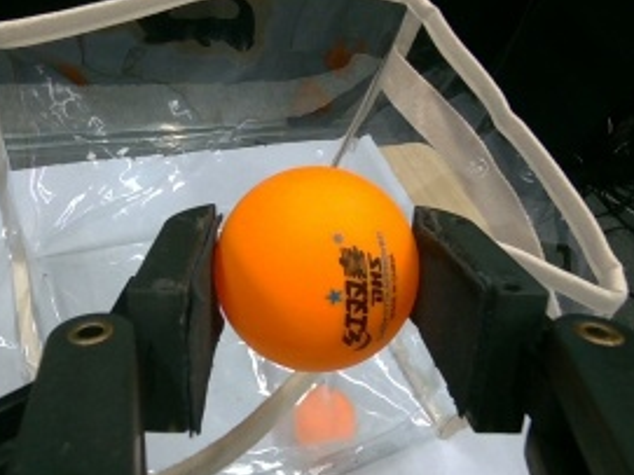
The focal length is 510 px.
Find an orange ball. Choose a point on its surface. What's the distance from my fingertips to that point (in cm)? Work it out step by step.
Where the fingertips would meet: pixel (313, 246), depth: about 11.2 cm
Orange ball: pixel (317, 267), depth: about 7.9 cm
Forward = object depth - fingertip depth = 7.9 - 11.2 = -3.3 cm
Right of the fingertips: about -0.2 cm
Down from the fingertips: about 0.1 cm
Distance = sqrt(forward^2 + right^2 + down^2) = sqrt((-3.3)^2 + (-0.2)^2 + 0.1^2) = 3.3 cm
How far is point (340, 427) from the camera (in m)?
0.33
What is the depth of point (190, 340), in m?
0.07
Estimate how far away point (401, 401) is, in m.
0.36
